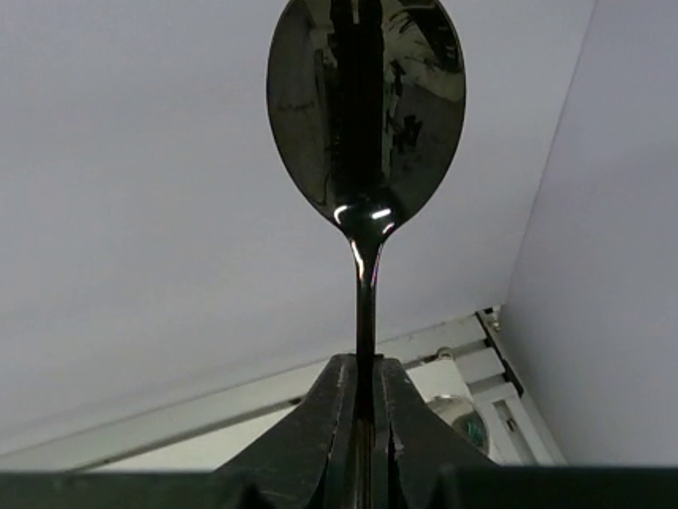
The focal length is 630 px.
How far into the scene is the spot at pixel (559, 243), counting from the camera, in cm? Somewhere near 36.2 centimeters.
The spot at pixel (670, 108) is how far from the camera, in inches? Its depth is about 10.0 inches.
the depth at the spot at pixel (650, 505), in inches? I'd estimate 1.2 inches.
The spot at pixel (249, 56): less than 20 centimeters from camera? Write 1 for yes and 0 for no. 0
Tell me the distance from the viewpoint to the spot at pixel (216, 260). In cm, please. It's roughly 33.4 centimeters from the lens.
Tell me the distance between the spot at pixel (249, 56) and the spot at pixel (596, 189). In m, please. My estimate is 0.184 meters.
